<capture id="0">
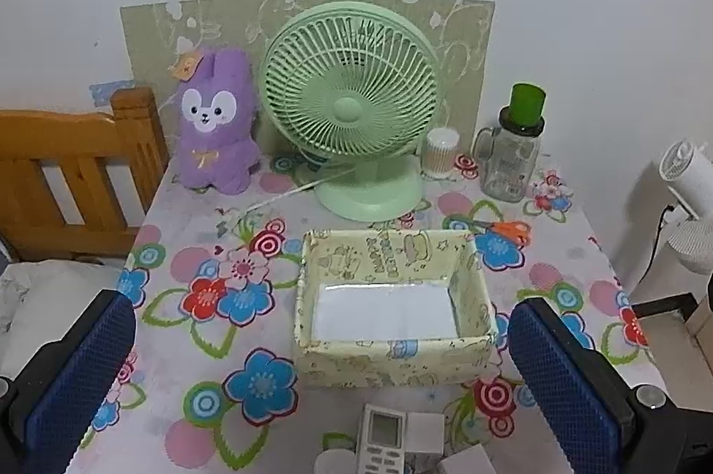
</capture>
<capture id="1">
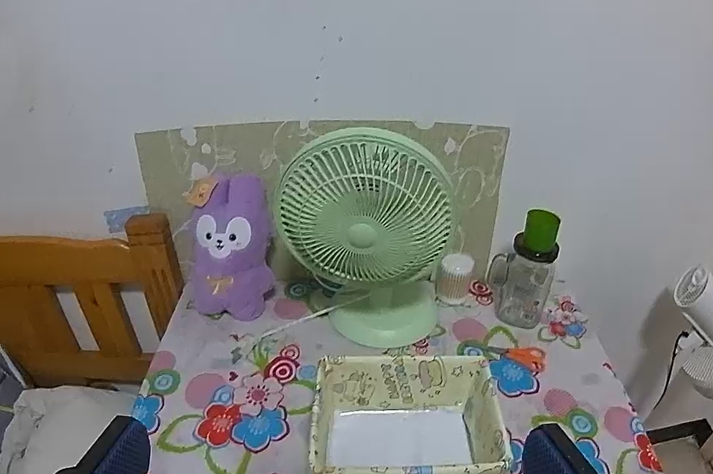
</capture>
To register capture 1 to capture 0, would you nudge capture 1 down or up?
Up
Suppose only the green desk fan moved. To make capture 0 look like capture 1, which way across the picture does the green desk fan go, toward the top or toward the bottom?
Toward the bottom
